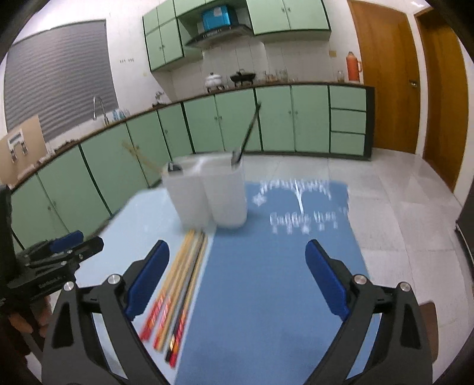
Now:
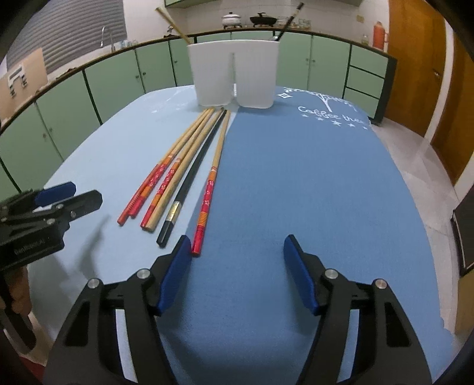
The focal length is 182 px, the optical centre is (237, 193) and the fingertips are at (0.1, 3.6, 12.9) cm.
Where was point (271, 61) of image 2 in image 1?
[234, 188]
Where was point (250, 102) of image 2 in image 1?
[226, 221]
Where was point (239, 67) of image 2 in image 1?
[209, 194]
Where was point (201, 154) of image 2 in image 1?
[186, 291]
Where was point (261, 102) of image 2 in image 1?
[235, 221]
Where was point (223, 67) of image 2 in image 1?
[196, 192]
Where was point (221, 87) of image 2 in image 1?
[198, 208]
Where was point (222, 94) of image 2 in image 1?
[201, 214]
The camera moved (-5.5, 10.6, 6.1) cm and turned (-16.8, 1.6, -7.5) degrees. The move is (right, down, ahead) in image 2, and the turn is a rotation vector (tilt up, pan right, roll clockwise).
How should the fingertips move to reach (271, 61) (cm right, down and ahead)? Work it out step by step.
Same point in image 1: (234, 188)
Lens distortion: too large to triangulate
Estimated depth ≈ 22.2 cm
Right of the camera ≈ 5.1 cm
Down from the camera ≈ -20.3 cm
From the fingertips = (right, down, depth) - fingertips = (5.1, -20.3, 22.2) - (0.1, 3.6, 12.9) = (5.0, -23.9, 9.3) cm
Between the fingers? no
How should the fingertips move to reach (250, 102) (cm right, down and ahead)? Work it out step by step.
Same point in image 1: (226, 221)
Lens distortion: too large to triangulate
Estimated depth ≈ 28.4 cm
Right of the camera ≈ 2.2 cm
Down from the camera ≈ -15.6 cm
From the fingertips = (right, down, depth) - fingertips = (2.2, -15.6, 28.4) - (0.1, 3.6, 12.9) = (2.1, -19.2, 15.5) cm
Between the fingers? no
